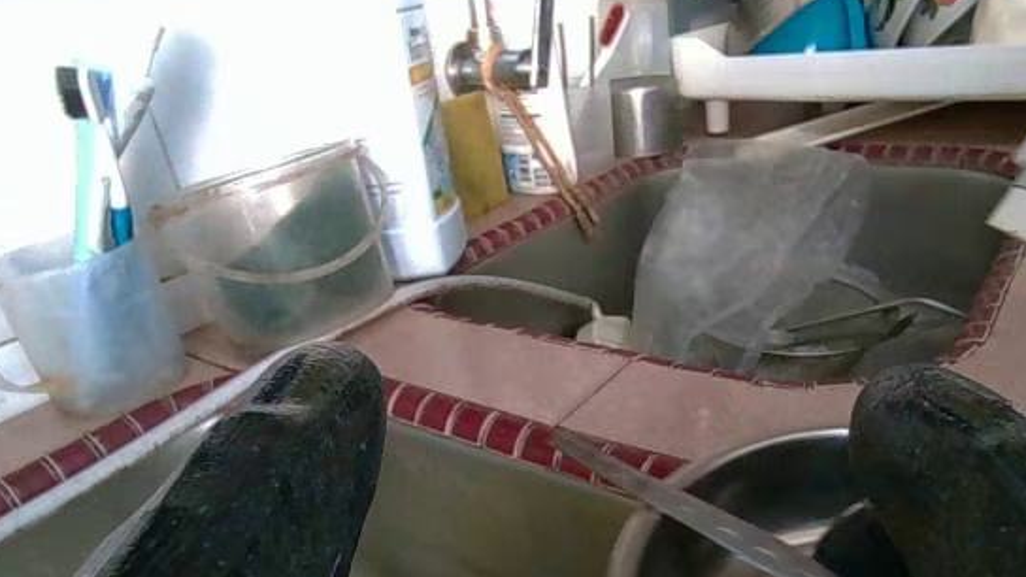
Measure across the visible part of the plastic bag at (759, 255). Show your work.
True size ≈ 16.3 cm
Endpoints: (650, 234), (835, 271)
Size in the image = √((835 − 650)² + (271 − 234)²) = 189 px
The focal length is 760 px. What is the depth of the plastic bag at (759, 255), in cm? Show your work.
Depth = focal length × true size / size in the image = 760 × 16.3 / 189 = 65.5 cm
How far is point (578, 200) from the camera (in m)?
0.65
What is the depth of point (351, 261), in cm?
41.0
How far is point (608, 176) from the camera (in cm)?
69.7
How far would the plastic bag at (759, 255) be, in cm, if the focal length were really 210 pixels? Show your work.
Depth = focal length × true size / size in the image = 210 × 16.3 / 189 = 18.1 cm
